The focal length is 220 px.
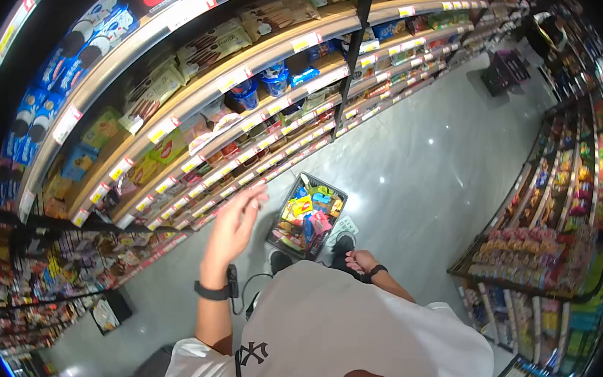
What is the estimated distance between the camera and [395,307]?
0.32 metres

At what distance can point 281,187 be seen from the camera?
158.8cm

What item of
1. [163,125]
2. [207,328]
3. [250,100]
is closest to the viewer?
[207,328]

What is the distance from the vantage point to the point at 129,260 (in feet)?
4.33

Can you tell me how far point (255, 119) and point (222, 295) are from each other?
0.61m

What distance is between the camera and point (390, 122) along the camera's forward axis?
165.7cm

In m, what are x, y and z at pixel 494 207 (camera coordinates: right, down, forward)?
(1.688, 0.154, 1.396)

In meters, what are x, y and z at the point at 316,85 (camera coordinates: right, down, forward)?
(0.058, -0.393, 0.786)

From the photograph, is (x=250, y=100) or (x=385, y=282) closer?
(x=385, y=282)

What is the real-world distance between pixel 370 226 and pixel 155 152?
139.6cm

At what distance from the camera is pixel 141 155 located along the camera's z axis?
521 mm

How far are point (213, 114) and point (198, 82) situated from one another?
0.651 ft

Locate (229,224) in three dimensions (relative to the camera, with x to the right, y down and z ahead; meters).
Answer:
(-0.120, 0.061, 0.359)

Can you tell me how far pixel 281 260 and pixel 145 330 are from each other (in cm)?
159.0

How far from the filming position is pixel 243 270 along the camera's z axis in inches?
57.53

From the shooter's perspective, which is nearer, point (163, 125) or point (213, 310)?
point (213, 310)

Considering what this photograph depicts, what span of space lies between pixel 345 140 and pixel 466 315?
185.1cm

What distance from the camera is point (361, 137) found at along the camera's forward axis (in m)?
1.64

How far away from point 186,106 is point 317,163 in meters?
1.18

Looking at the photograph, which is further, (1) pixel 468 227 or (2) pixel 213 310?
(1) pixel 468 227

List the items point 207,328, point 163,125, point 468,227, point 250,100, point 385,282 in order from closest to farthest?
point 207,328, point 163,125, point 385,282, point 250,100, point 468,227

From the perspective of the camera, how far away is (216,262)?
1.124 ft

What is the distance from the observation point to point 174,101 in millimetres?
481
